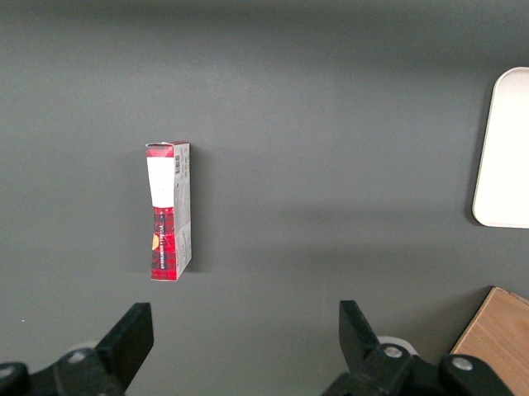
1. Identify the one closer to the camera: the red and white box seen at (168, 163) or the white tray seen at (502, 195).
The red and white box.
